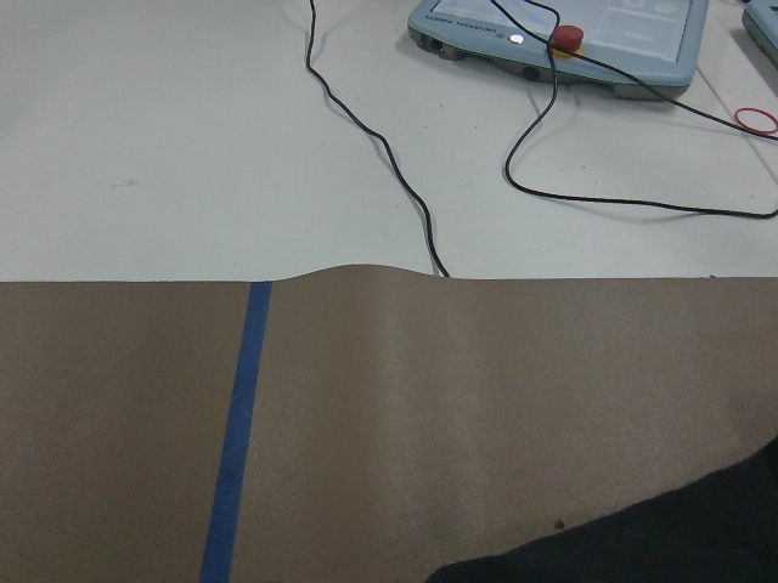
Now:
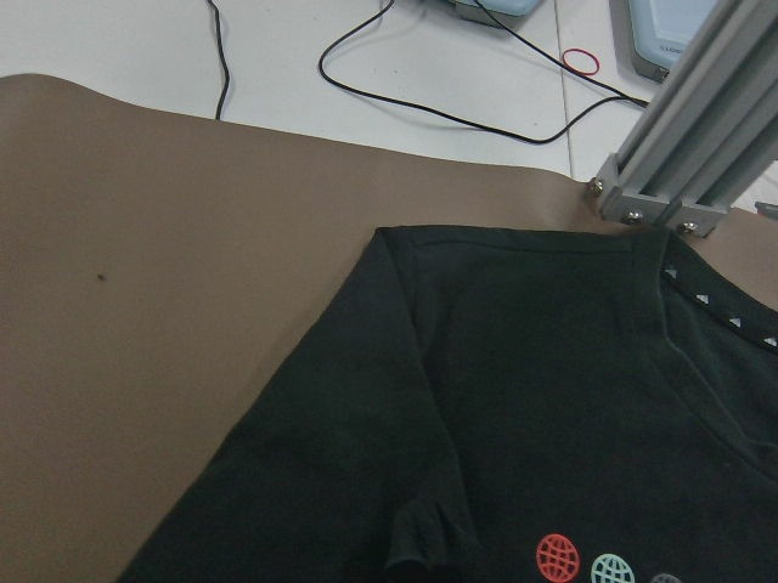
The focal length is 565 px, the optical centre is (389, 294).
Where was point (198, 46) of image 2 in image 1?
[376, 179]
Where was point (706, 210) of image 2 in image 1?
out of view
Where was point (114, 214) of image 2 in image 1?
[521, 430]
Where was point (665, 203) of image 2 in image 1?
out of view
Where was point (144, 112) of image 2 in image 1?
[472, 286]
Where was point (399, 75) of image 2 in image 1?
[589, 171]
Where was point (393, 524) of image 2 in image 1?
out of view
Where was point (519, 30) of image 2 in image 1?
[681, 100]
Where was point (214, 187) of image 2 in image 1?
[607, 368]
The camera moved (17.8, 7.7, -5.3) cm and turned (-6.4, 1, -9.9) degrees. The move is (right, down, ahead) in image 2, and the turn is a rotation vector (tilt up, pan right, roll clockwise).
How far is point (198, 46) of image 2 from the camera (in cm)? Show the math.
Match in image 1: (376, 179)
Lens distortion: small
Without the rotation = (376, 179) rotated by (6.4, -1, 9.9) degrees = (392, 110)
Shift in x = 392 − 198 = 194 px
Pixels from centre = 392 − 389 = 3 px
Depth = (focal length × move right − pixels from centre × move ahead) ÷ shift = (565 × 17.8 − 3 × (-5.3)) ÷ 194 = (10057 − (-15.9)) ÷ 194 = 10072.9 ÷ 194 = 51.9 cm
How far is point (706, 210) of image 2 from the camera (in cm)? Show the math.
Match in image 1: out of view, so can't triangulate
Depth ≈ 30.5 cm
